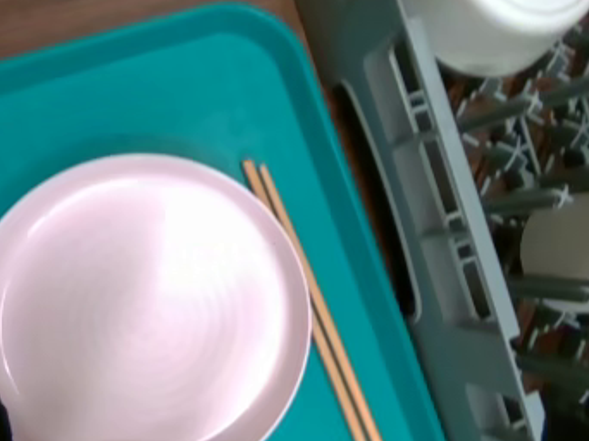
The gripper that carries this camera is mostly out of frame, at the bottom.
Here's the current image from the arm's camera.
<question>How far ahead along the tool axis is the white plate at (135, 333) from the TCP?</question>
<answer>18.8cm from the fingertips.</answer>
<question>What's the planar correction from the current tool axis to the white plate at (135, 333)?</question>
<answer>The gripper should go 8.1cm to the left and 12.4cm down.</answer>
